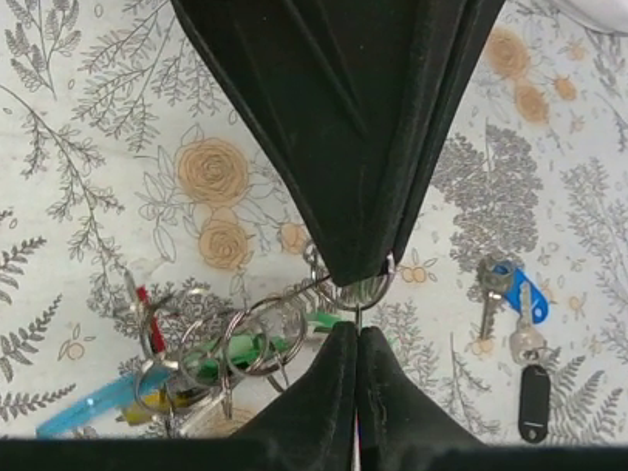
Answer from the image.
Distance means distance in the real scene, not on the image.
The vector from the spot at pixel (56, 396) to the spot at pixel (407, 153) has a length of 0.228 meters.
The spot at pixel (276, 156) sits 0.140 meters from the camera.
Checking the spot at pixel (515, 342) against the spot at pixel (576, 71), the farther from the camera turns out to be the spot at pixel (576, 71).
The spot at pixel (407, 153) lies at roughly 0.125 meters from the camera.
From the spot at pixel (515, 342) to the spot at pixel (573, 19) it is 0.264 meters.
The camera is separated from the spot at pixel (56, 396) by 0.283 meters.
The picture puts the spot at pixel (573, 19) at a depth of 0.463 meters.
